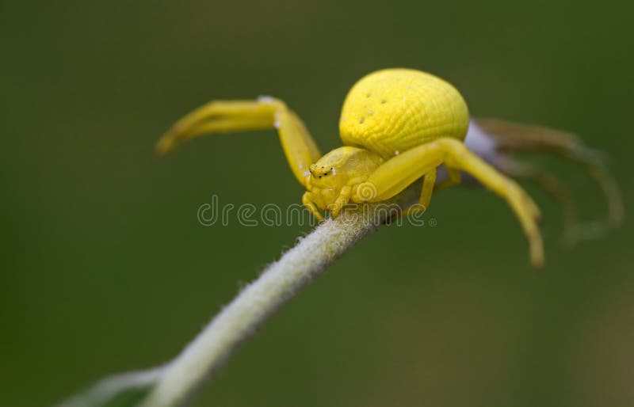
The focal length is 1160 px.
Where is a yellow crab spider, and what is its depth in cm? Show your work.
Location: (372, 145)
Edges: (176, 123), (537, 208)
Apparent size = sqrt((537 - 176)^2 + (208 - 123)^2) = 371 px
Actual size ≈ 1.8 cm
Distance = focal length * actual size / apparent size = 1160 * 1.8 / 371 = 5.6 cm
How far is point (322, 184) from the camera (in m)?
0.056
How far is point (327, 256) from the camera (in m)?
0.047
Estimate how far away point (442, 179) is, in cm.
5.6
